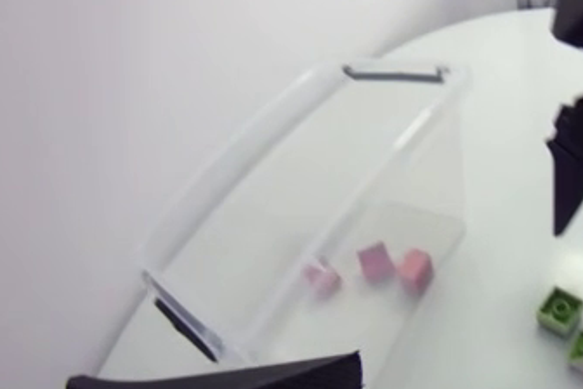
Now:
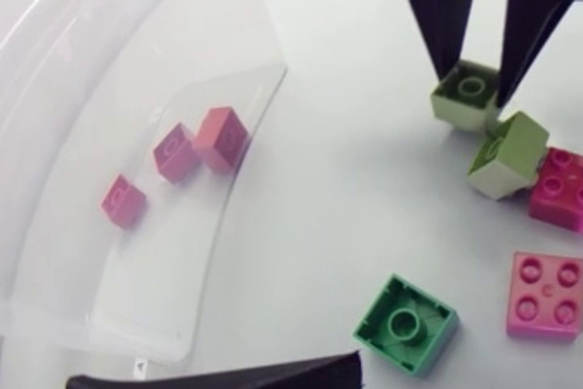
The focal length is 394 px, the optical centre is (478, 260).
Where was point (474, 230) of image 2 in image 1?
[566, 388]
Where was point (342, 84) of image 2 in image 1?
[505, 259]
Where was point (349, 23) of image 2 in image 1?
[515, 204]
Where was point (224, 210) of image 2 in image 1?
[408, 321]
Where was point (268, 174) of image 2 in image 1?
[444, 308]
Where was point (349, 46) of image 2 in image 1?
[513, 227]
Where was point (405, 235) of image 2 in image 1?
[525, 379]
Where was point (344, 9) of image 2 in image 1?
[512, 188]
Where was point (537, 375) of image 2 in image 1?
out of view
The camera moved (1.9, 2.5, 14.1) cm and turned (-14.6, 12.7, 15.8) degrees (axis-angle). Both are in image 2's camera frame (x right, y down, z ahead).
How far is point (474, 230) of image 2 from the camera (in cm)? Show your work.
In image 1: (566, 388)
Lens distortion: too large to triangulate
Depth by eye ≈ 19.2 cm
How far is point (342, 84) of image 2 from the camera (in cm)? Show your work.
In image 1: (505, 259)
Lens distortion: too large to triangulate
Depth by eye ≈ 23.6 cm
